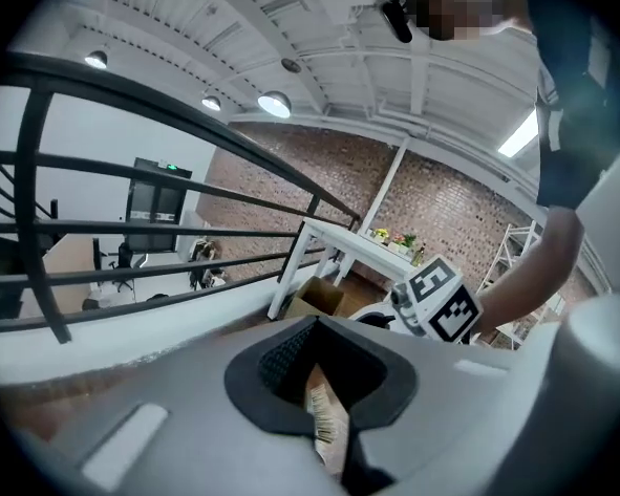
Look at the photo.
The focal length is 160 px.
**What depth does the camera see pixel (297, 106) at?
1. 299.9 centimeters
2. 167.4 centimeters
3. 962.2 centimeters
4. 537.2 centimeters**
1

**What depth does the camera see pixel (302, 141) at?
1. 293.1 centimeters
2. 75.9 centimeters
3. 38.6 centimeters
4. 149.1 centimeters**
1

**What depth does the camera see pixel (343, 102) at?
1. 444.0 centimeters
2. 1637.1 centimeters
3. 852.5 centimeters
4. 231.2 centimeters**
4

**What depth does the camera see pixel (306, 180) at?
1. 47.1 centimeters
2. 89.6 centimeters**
2

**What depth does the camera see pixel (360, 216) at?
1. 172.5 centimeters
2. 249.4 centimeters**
2

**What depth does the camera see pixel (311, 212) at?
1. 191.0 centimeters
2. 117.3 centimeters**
2

